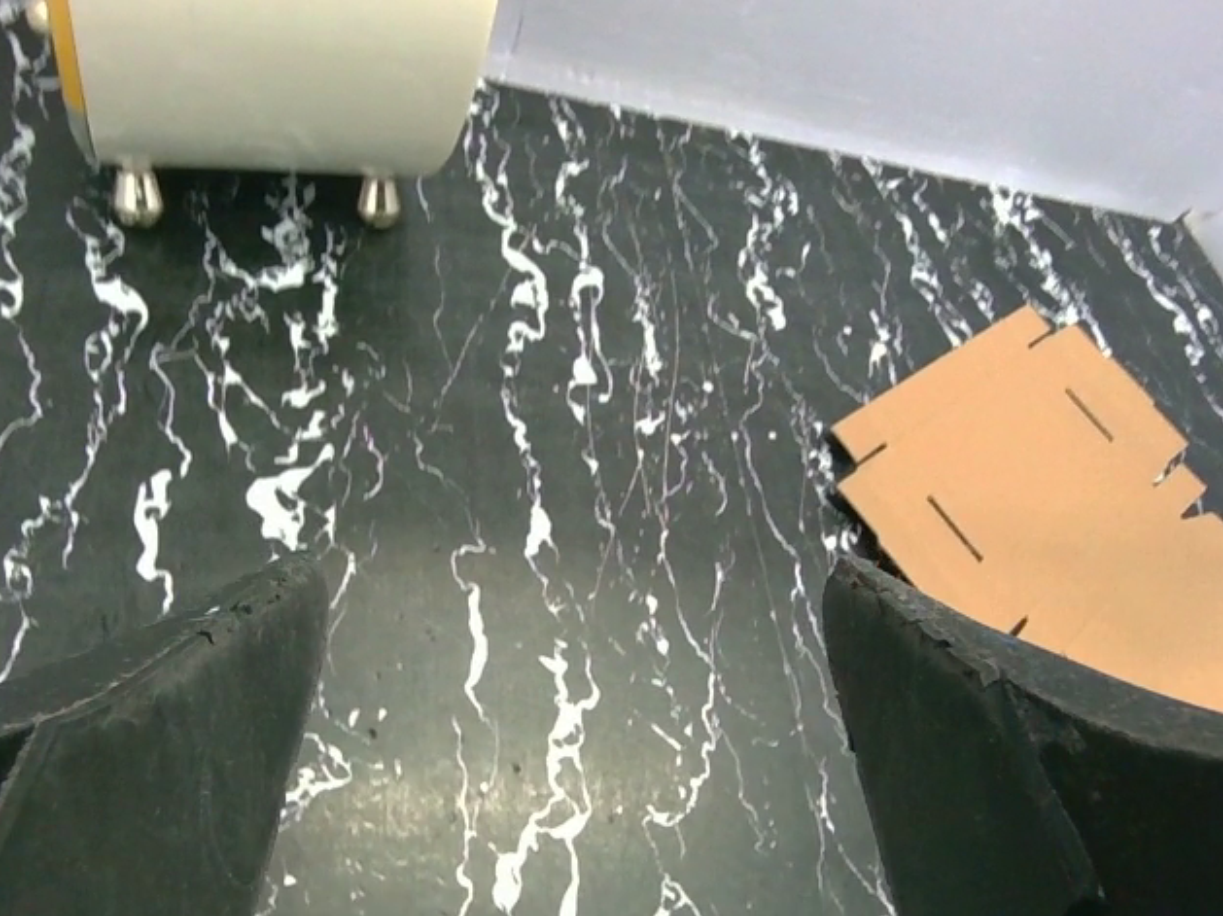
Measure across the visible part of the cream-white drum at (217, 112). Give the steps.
True size ≈ 17.1 cm
Edge pixels: (69, 112), (467, 112)
Apparent size = 467 - 69 = 398 px
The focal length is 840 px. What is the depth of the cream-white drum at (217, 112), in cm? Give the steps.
Depth = focal length * true size / apparent size = 840 * 17.1 / 398 = 36.1 cm
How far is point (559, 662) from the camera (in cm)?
39.5
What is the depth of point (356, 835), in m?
0.332
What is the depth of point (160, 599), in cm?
35.2
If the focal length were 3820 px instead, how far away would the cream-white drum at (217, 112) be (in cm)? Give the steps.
Depth = focal length * true size / apparent size = 3820 * 17.1 / 398 = 164.1 cm
